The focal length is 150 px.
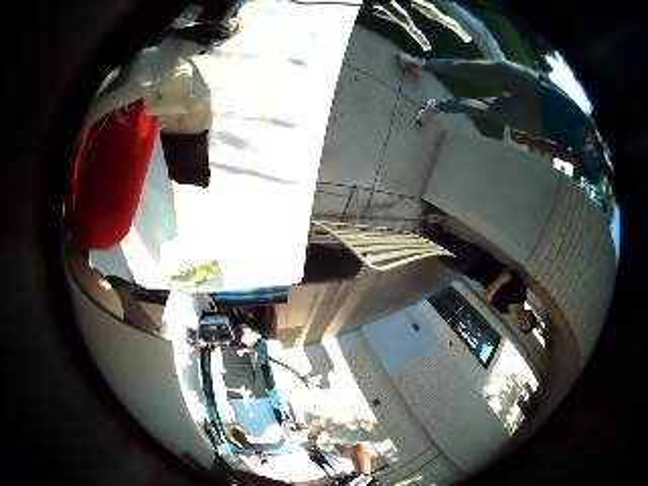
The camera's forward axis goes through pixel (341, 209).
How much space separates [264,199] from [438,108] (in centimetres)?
152.5

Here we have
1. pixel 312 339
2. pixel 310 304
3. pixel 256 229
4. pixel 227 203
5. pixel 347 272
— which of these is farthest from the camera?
pixel 312 339

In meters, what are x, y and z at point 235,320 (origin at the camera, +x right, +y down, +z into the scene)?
(-0.398, 0.378, 0.457)

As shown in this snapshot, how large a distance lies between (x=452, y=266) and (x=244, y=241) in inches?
71.15

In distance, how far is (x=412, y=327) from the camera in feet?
10.080

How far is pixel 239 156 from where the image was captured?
16.5 centimetres

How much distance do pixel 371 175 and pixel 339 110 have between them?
532mm

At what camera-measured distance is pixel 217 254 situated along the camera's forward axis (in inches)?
8.30

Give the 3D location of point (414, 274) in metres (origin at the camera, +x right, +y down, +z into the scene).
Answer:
(1.344, 0.890, 2.452)

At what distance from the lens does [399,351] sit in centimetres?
250.6

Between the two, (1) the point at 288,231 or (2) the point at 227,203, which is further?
(1) the point at 288,231

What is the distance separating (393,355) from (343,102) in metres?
4.033

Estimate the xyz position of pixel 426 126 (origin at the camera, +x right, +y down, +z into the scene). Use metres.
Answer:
(0.792, -0.873, 1.095)

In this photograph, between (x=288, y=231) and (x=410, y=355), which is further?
(x=410, y=355)

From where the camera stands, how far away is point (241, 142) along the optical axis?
158 millimetres

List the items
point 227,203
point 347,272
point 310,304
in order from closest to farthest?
point 227,203 < point 347,272 < point 310,304

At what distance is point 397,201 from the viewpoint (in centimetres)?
139.8

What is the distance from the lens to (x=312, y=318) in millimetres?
1891

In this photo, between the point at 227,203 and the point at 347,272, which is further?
the point at 347,272

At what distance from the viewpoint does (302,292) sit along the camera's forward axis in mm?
1517

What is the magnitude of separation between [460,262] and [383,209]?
97.8 centimetres

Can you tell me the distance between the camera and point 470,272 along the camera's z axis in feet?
3.750

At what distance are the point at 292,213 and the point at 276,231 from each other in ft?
0.135
